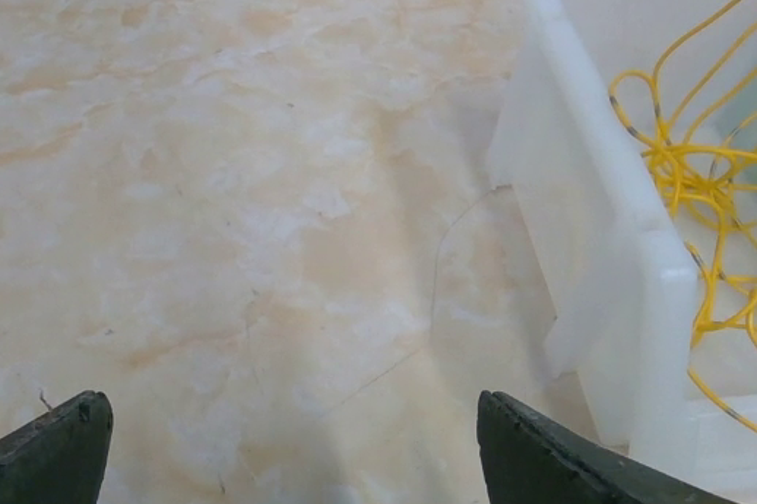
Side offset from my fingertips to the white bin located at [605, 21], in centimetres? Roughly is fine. For the white bin located at [605, 21]: 12 centimetres to the right.
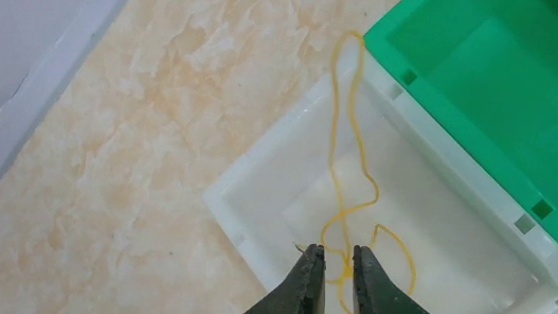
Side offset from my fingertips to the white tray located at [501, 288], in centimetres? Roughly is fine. For the white tray located at [501, 288]: 10 centimetres to the right.
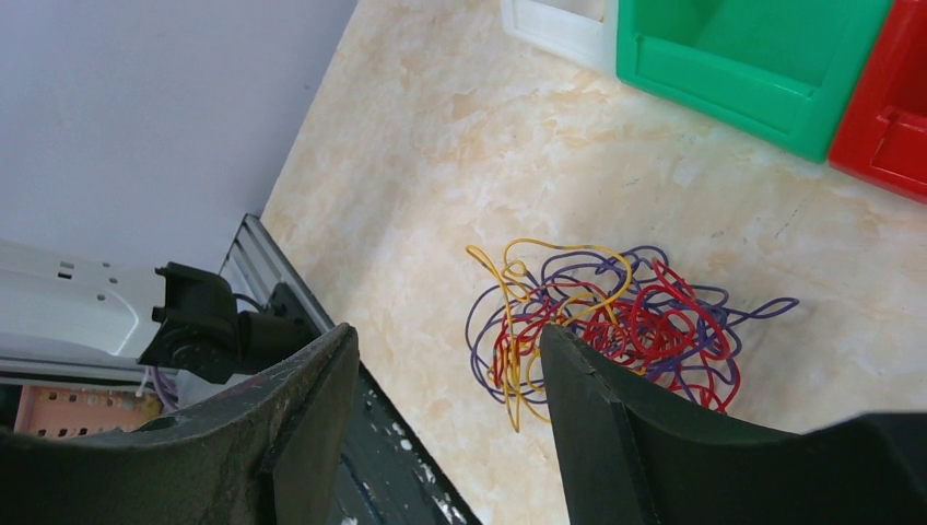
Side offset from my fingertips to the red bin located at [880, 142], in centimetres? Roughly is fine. For the red bin located at [880, 142]: 16 centimetres to the right.
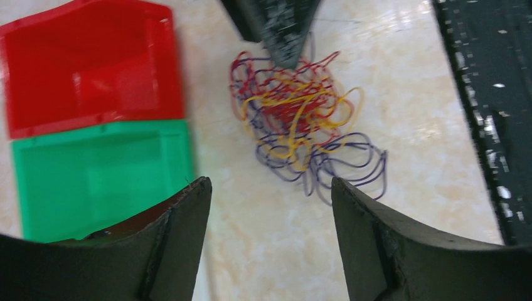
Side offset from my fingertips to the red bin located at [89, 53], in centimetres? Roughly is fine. For the red bin located at [89, 53]: 21 centimetres to the left.
